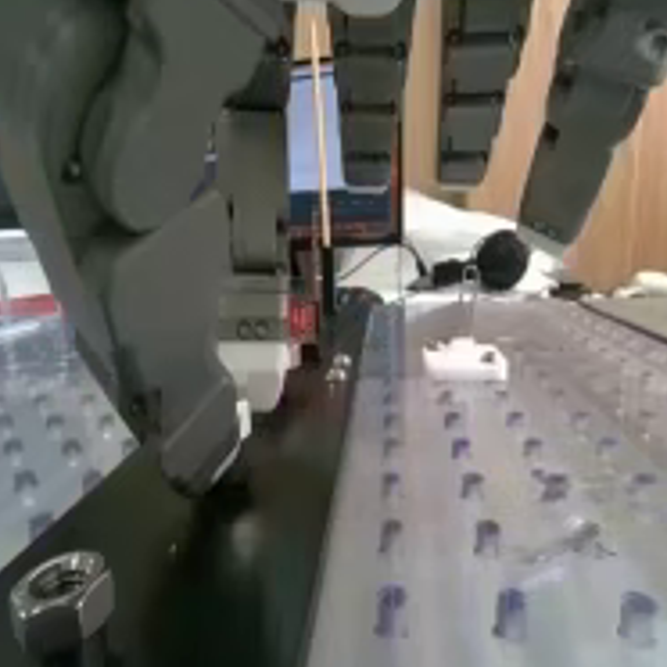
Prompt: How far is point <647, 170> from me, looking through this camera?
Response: approximately 2574 mm

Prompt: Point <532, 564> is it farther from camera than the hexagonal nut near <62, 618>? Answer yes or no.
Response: yes

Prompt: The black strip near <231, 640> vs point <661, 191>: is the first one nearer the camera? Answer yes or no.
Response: yes

